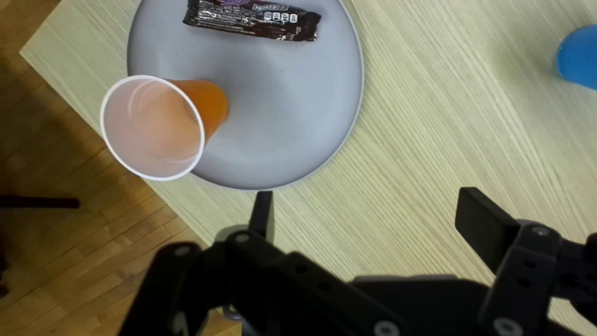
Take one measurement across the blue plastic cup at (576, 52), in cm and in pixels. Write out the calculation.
Actual size ≈ 5.2 cm
Opposite edges: (576, 30), (576, 83)
Size in the image = 83 - 30 = 53 px
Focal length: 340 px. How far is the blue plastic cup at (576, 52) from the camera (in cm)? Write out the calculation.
Distance = focal length · actual size / size in the image = 340 · 5.2 / 53 = 33.4 cm
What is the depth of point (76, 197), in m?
1.464
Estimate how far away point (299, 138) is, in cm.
40.3
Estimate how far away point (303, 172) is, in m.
0.412
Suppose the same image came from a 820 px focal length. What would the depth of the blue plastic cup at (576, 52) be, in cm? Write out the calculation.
Distance = focal length · actual size / size in the image = 820 · 5.2 / 53 = 80.5 cm
